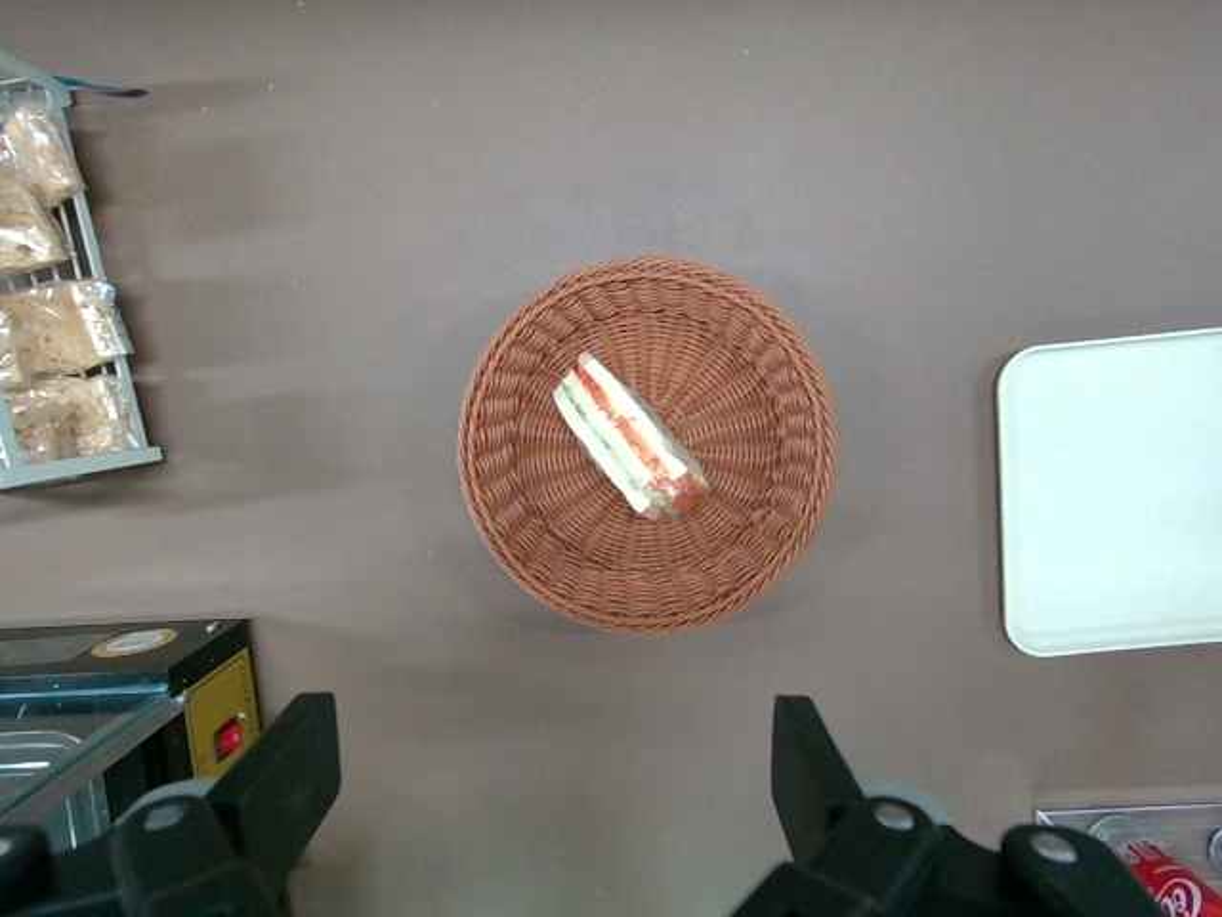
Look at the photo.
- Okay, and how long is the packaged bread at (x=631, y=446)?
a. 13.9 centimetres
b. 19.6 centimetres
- a. 13.9 centimetres
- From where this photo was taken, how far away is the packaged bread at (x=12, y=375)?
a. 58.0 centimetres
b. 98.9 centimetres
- a. 58.0 centimetres
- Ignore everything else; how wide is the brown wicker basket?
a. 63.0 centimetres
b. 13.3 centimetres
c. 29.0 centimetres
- c. 29.0 centimetres
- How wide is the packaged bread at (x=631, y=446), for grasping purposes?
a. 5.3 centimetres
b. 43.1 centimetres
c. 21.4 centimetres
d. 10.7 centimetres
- a. 5.3 centimetres
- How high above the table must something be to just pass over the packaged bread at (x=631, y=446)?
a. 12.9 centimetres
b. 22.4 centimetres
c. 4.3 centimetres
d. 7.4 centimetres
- a. 12.9 centimetres
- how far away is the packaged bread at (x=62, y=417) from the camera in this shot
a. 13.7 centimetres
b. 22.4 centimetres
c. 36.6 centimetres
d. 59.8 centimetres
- d. 59.8 centimetres
